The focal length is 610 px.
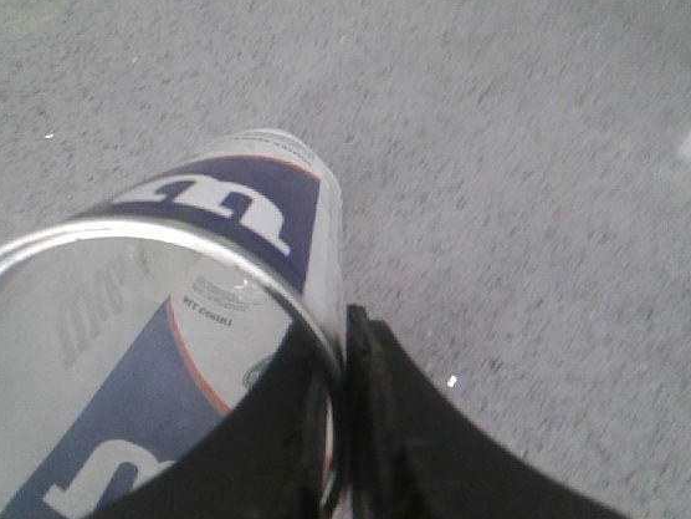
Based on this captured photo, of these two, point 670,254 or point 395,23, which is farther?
point 395,23

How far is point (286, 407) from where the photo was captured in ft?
0.285

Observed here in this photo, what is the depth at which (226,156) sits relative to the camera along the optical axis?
0.556 feet

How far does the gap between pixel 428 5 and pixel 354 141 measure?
118mm

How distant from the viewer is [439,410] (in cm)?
8.6

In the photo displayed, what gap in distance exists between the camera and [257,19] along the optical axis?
399 mm

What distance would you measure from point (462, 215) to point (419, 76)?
3.93 inches

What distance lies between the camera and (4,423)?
5.37 inches

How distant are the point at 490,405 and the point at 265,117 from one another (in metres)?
0.212

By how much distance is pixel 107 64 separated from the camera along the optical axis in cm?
38.3

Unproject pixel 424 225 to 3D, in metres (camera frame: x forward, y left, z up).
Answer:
(0.355, -0.046, 0.020)

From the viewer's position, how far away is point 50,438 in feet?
0.467

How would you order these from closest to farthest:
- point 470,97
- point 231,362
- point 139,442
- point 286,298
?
point 286,298
point 139,442
point 231,362
point 470,97

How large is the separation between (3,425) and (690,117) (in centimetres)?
40.6

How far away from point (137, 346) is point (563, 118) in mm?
310

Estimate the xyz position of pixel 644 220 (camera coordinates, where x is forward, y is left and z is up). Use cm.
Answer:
(36.2, -17.5, 2.3)

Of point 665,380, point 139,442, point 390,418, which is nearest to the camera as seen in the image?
point 390,418

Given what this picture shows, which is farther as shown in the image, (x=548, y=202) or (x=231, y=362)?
(x=548, y=202)

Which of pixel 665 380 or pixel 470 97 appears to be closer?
pixel 665 380

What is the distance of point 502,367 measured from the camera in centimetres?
33.0

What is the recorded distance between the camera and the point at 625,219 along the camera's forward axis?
0.362 meters

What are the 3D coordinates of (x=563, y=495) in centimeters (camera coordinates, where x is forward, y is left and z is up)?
(6.7, -2.3, -2.5)

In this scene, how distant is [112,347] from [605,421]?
10.22 inches
